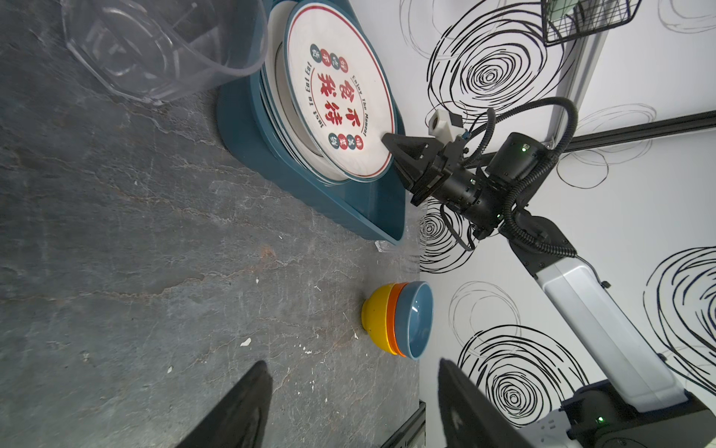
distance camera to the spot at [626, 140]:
28.0 inches
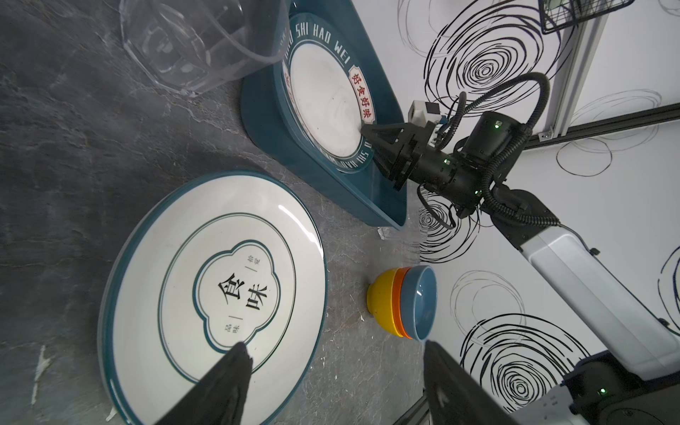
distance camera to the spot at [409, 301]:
14.4 inches
